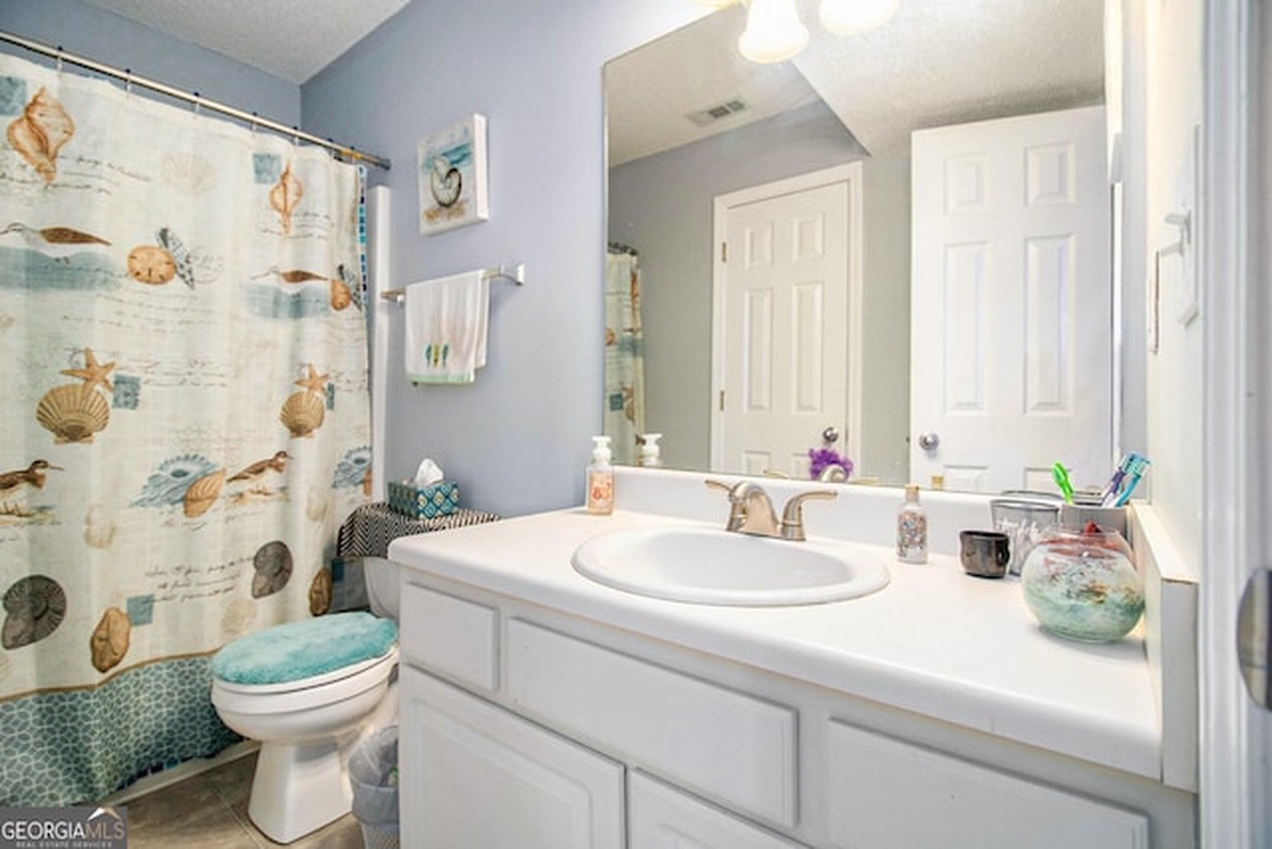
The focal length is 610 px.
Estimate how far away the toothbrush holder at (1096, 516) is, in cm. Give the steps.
Edge pixels: (1059, 514), (1127, 523)
True size ≈ 8.9 cm
Size in the image = sqrt((1127 - 1059)^2 + (523 - 514)^2) = 69 px
Distance = focal length * true size / size in the image = 610 * 8.9 / 69 = 78.7 cm
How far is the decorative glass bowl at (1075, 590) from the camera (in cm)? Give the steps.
Edge pixels: (1020, 583), (1143, 583)
True size ≈ 12.6 cm
Size in the image = 1143 - 1020 = 123 px
Distance = focal length * true size / size in the image = 610 * 12.6 / 123 = 62.5 cm
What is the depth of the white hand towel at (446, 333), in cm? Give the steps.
Edge pixels: (446, 276), (446, 384)
True size ≈ 31.0 cm
Size in the image = 384 - 276 = 108 px
Distance = focal length * true size / size in the image = 610 * 31.0 / 108 = 175.1 cm
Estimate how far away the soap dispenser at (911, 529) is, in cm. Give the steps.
Edge pixels: (911, 484), (911, 564)
True size ≈ 12.6 cm
Size in the image = 564 - 484 = 80 px
Distance = focal length * true size / size in the image = 610 * 12.6 / 80 = 96.1 cm
